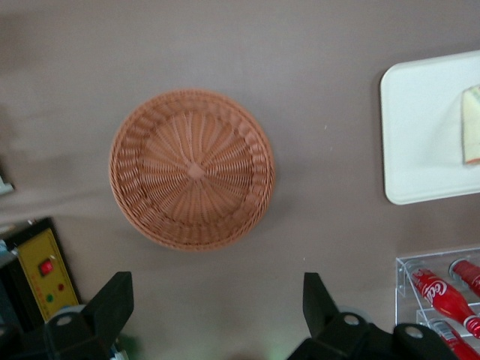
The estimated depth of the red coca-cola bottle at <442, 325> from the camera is 54.2 centimetres.
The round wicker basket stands 5.5 centimetres high.
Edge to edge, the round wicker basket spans 28.8 centimetres.
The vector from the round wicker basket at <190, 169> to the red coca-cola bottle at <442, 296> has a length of 50.6 centimetres.
